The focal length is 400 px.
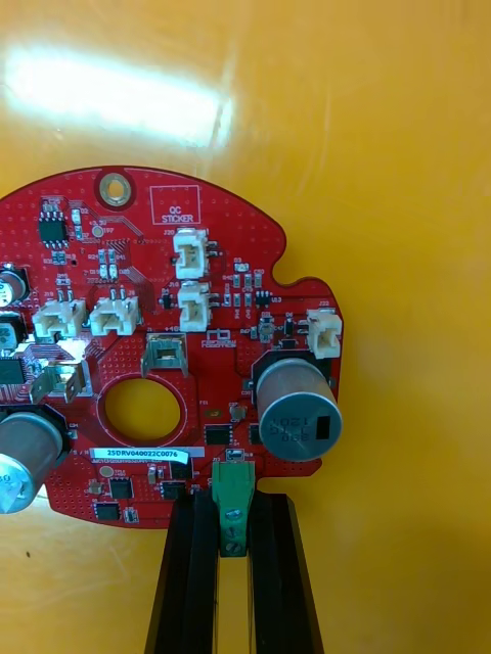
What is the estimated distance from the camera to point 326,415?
0.262 ft

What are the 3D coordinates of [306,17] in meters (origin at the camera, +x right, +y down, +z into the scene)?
(0.015, -0.065, 0.086)

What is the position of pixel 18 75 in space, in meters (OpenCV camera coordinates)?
(-0.048, -0.053, 0.088)

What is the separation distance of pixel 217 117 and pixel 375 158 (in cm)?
3.7

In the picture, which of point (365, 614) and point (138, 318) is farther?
point (365, 614)

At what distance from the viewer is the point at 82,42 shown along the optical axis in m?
0.086

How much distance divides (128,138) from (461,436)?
0.369ft

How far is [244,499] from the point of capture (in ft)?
0.303

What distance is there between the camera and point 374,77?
88 mm

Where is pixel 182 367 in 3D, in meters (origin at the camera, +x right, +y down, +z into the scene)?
(-0.012, 0.011, 0.090)

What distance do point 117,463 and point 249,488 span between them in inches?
1.32

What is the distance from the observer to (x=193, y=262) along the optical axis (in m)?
0.085

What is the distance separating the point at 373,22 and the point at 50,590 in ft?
0.552

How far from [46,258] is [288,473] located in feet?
0.253

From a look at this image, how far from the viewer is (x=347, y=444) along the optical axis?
0.349 feet

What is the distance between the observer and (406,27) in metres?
0.086

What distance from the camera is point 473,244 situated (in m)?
0.096

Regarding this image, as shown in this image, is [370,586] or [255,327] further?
[370,586]

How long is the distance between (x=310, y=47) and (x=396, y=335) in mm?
69

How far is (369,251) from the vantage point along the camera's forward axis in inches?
3.78
